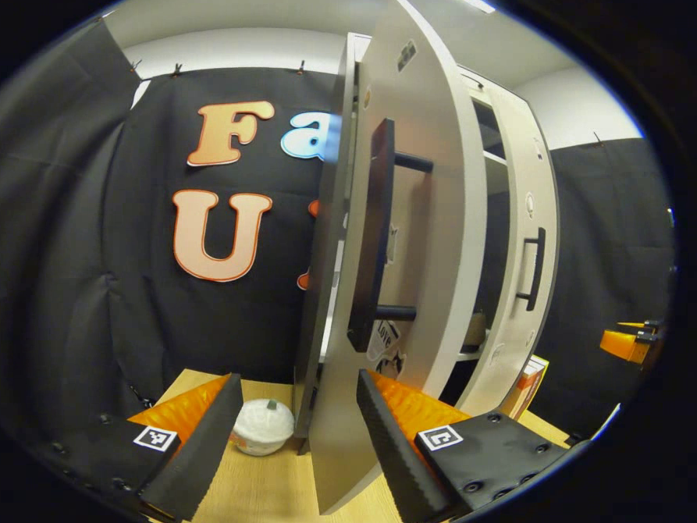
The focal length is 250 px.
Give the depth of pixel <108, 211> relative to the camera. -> 19.2 inches
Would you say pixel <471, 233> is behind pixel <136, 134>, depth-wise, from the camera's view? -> no
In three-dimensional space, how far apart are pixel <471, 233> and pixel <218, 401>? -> 6.3 inches
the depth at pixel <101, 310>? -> 18.7 inches
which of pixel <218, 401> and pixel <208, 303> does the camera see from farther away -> pixel <208, 303>
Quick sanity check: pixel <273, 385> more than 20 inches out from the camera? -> yes
